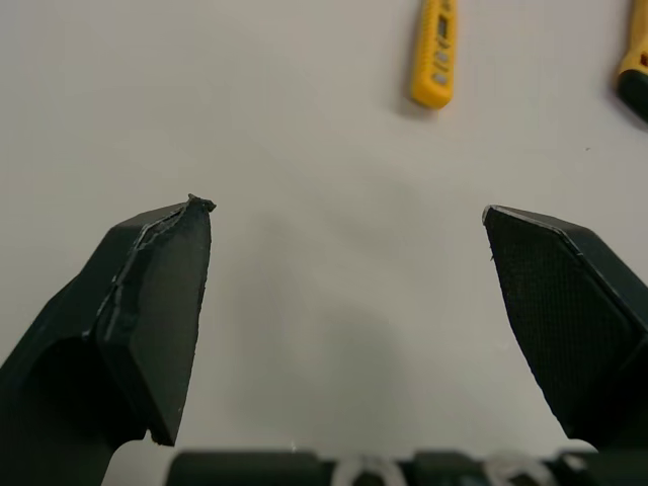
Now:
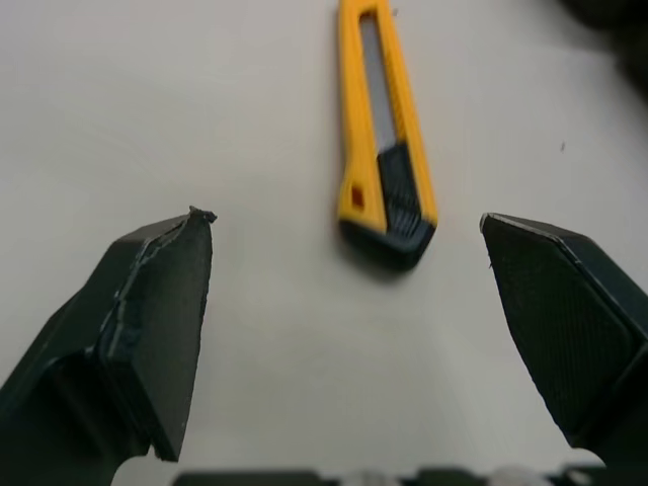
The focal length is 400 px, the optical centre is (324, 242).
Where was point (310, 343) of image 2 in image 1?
[612, 170]
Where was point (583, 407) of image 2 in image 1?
on the gripper
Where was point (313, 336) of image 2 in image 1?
[614, 167]
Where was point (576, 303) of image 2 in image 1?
on the gripper
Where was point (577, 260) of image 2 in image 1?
on the gripper
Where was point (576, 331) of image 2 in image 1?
on the gripper
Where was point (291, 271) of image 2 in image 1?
[599, 127]
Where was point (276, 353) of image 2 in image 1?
[589, 167]
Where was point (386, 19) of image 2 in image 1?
out of view
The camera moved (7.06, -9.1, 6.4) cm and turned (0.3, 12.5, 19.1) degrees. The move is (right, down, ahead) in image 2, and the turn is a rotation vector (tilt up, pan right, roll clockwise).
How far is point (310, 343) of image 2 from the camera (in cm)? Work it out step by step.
Match in image 1: (612, 170)
Lens distortion: small
Corrected for the turn = (612, 170) rotated by (-0.3, -12.5, -19.1) degrees = (464, 113)
Parallax in y = 113 - 343 = -230 px
Pixels from centre = 113 - 242 = -129 px
Depth = (focal length * move down - pixels from centre * move ahead) / parallax = (400 * (-9.1) - (-129) * 6.4) / (-230) = (-3640 - (-825.6)) / (-230) = -2814.4 / (-230) = 12.2 cm
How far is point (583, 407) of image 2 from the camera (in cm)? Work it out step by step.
Match in image 1: it moves with the camera, so can't triangulate
Estimated depth: about 6.4 cm
